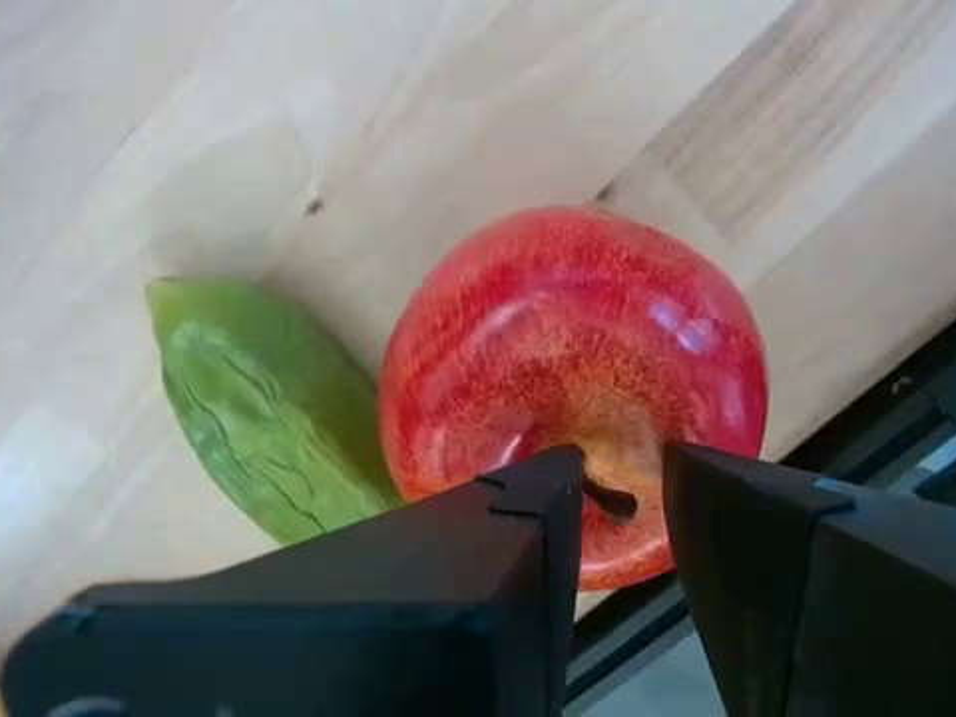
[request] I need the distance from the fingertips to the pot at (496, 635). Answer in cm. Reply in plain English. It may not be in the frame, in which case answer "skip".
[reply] skip
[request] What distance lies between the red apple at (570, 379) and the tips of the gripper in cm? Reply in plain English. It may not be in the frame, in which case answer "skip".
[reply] Around 1.8 centimeters, I'd say.
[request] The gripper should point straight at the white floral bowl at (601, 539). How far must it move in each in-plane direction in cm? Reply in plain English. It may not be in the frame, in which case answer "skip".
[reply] skip
